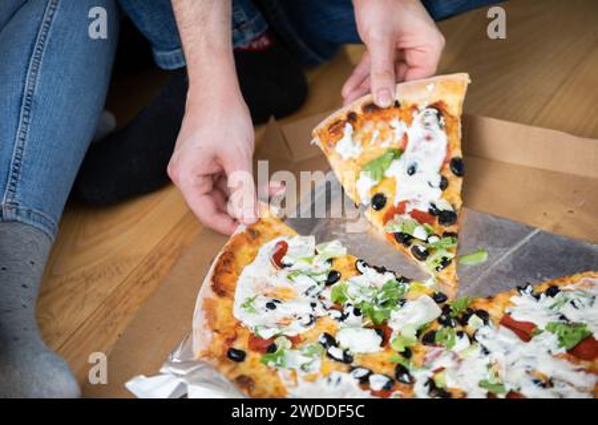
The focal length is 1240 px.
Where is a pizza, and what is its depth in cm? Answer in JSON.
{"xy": [405, 166], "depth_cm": 91.0}
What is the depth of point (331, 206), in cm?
92.8
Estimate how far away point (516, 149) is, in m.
0.953
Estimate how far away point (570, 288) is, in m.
0.813
